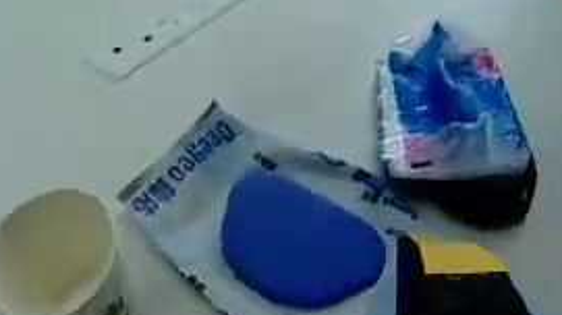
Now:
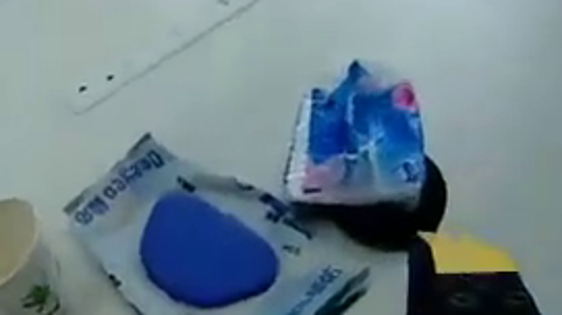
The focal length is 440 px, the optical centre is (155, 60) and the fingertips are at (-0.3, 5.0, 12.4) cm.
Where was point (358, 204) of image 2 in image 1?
[471, 178]
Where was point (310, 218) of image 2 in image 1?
[410, 197]
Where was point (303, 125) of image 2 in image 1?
[387, 92]
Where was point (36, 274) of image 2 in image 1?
[112, 286]
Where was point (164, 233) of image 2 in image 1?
[249, 221]
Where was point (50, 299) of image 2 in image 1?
[122, 312]
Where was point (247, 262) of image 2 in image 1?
[352, 250]
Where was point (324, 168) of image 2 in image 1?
[433, 139]
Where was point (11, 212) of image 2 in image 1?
[78, 209]
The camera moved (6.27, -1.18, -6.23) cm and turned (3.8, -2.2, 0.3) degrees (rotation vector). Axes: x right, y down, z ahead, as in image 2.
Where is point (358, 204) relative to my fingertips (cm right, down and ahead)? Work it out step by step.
Match in image 1: (471, 178)
Lens distortion: too large to triangulate
Depth ~ 26.8 cm
Right of the camera ~ 14.0 cm
Down from the camera ~ 9.9 cm
Offset = (right, down, depth) - fingertips = (14.0, 9.9, 26.8) - (-0.3, 5.0, 12.4) = (14.3, 4.9, 14.4) cm
Between the fingers? no
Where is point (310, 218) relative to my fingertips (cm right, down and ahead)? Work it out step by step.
Match in image 1: (410, 197)
Lens distortion: too large to triangulate
Depth ~ 29.3 cm
Right of the camera ~ 11.3 cm
Down from the camera ~ 11.6 cm
Offset = (right, down, depth) - fingertips = (11.3, 11.6, 29.3) - (-0.3, 5.0, 12.4) = (11.6, 6.6, 16.9) cm
Between the fingers? no
